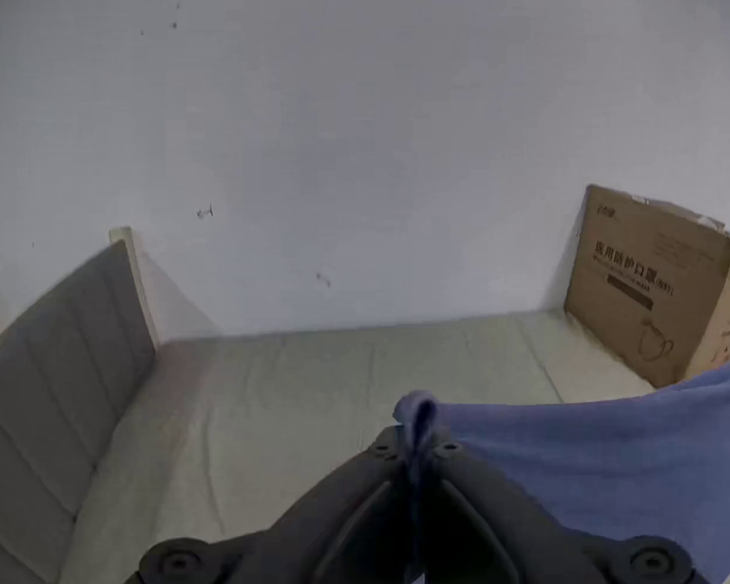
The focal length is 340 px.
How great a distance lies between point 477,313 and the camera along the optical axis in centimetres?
113.6

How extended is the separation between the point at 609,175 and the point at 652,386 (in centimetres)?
76.8

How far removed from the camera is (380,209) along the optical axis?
938 millimetres

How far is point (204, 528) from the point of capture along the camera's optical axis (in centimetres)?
45.9

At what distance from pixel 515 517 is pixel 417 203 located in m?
0.94

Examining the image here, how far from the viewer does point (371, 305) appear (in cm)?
106.4

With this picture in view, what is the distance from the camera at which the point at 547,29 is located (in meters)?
0.72

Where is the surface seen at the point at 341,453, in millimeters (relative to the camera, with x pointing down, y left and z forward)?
(323, 55, 629)

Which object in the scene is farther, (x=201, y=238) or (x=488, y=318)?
(x=488, y=318)

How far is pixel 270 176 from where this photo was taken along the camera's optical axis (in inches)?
33.79

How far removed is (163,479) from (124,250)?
0.62 meters

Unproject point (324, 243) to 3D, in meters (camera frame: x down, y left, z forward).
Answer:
(-0.139, 0.118, 0.959)

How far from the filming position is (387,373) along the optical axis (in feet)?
2.83

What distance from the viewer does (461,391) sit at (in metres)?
0.78

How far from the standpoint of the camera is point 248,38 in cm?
68.4

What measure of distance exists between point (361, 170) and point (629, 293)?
906 mm

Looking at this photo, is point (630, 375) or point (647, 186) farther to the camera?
point (647, 186)

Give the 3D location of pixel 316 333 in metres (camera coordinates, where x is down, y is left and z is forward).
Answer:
(0.130, 0.152, 1.041)

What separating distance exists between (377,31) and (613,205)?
90.5cm

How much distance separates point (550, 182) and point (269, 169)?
2.871 feet

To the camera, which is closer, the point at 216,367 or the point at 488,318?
the point at 216,367
